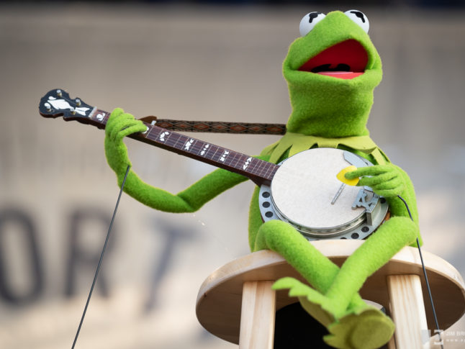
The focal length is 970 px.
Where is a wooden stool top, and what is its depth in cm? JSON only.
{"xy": [337, 250], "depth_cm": 121.8}
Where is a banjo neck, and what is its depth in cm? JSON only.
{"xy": [162, 139], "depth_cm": 138.1}
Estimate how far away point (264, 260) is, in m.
1.24
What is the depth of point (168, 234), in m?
1.91
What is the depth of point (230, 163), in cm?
137.8
